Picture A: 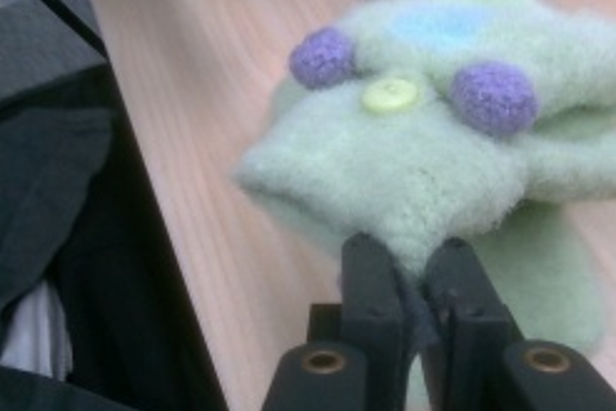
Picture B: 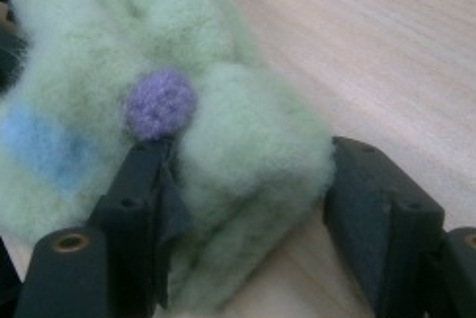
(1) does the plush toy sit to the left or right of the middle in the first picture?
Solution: right
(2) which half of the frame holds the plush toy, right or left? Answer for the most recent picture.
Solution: left
